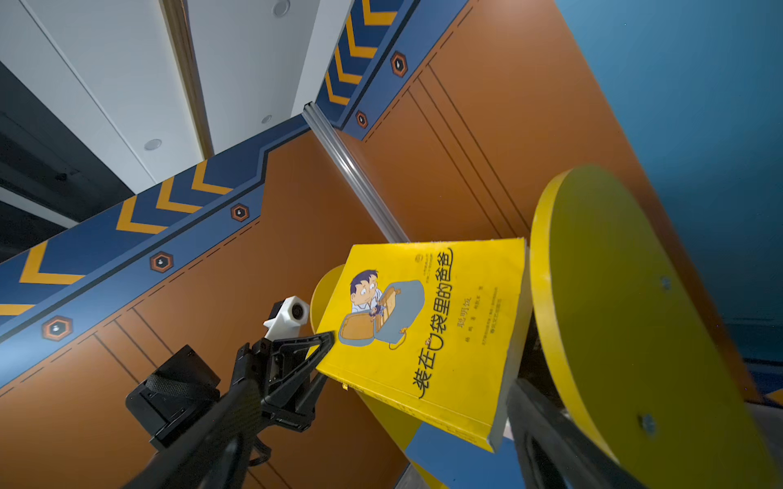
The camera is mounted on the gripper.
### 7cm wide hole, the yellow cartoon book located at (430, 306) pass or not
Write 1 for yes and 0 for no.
0

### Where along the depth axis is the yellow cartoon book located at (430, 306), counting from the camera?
~241mm

